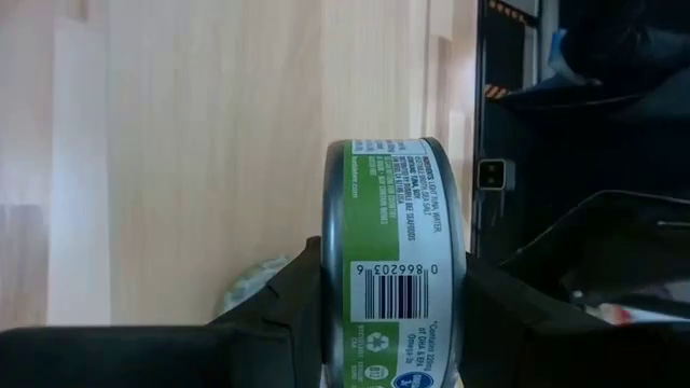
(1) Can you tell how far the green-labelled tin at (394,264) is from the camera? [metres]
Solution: 0.082 meters
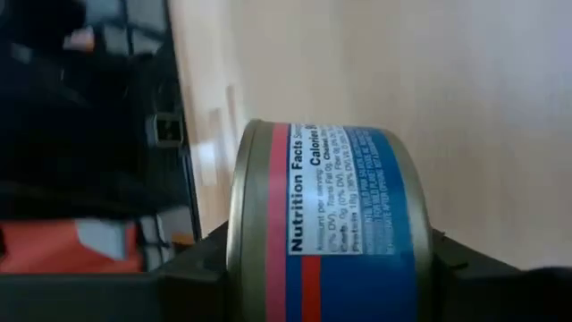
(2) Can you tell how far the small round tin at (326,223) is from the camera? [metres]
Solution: 0.064 meters
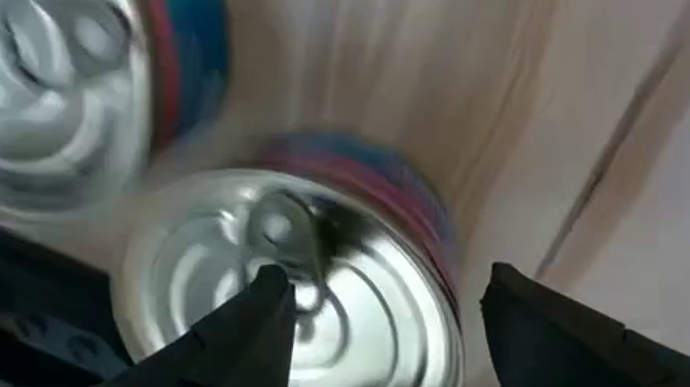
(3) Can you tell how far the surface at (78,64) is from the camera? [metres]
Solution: 0.121 meters
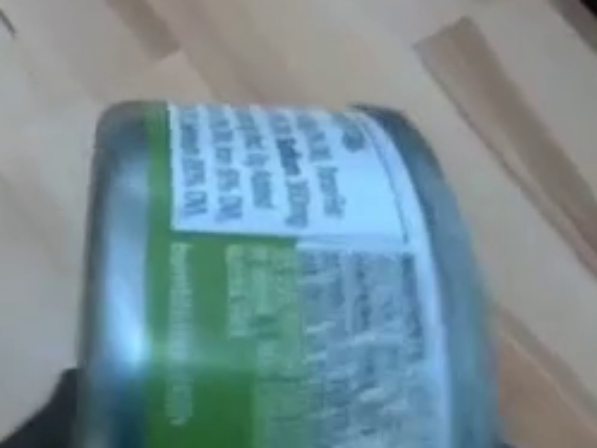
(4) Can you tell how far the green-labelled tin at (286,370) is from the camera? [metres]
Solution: 0.068 meters
